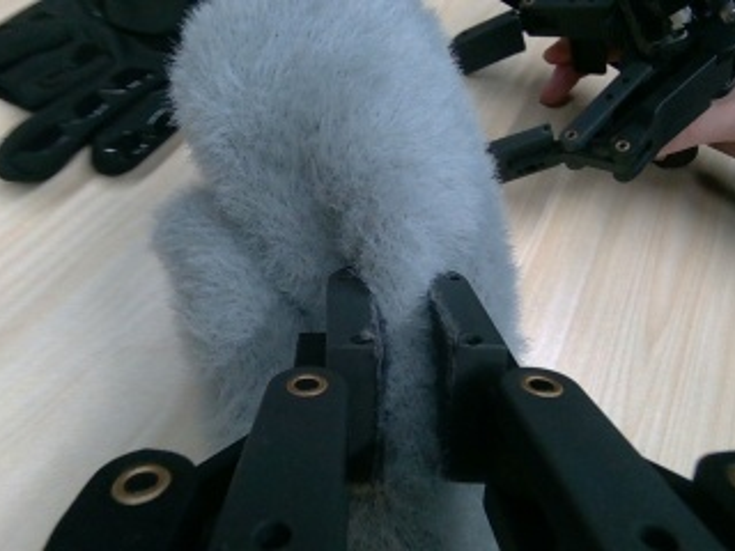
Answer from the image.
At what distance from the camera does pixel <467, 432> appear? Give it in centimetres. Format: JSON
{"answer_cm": 8.2}
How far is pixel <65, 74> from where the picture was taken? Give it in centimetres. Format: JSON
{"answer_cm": 20.5}
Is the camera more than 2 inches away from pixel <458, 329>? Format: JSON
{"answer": true}
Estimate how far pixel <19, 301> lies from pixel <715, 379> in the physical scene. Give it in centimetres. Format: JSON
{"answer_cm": 29.9}
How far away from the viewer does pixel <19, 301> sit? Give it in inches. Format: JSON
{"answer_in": 6.7}
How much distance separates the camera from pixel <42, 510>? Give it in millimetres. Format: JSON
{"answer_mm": 144}
